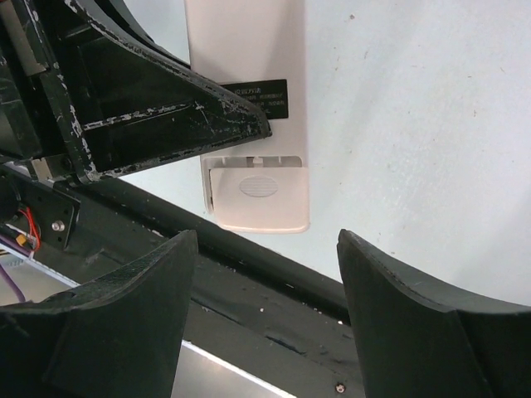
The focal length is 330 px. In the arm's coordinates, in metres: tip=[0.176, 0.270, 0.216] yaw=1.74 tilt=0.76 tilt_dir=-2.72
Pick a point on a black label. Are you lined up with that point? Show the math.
Black label: pixel (268, 94)
Where the gripper would land, going straight down: (273, 229)
Gap right in the picture ≈ 0.000 m
Gap up in the picture ≈ 0.064 m
Picture right, in the arm's axes = (cos(yaw), sin(yaw)) = (cos(1.74), sin(1.74)) = (-0.168, 0.986)
Picture up, in the arm's axes = (-sin(yaw), cos(yaw)) = (-0.986, -0.168)
Move = gap right × picture right + gap up × picture up = 0.000 × (-0.168, 0.986) + 0.064 × (-0.986, -0.168) = (-0.063, -0.011) m
Target = tip + move = (0.176, 0.270) + (-0.063, -0.011) = (0.113, 0.259) m
Distance to move = √((-0.063)² + (-0.011)²) = 0.064 m
Lined up (within 0.02 m)? 0.064 ≥ 0.02, so no
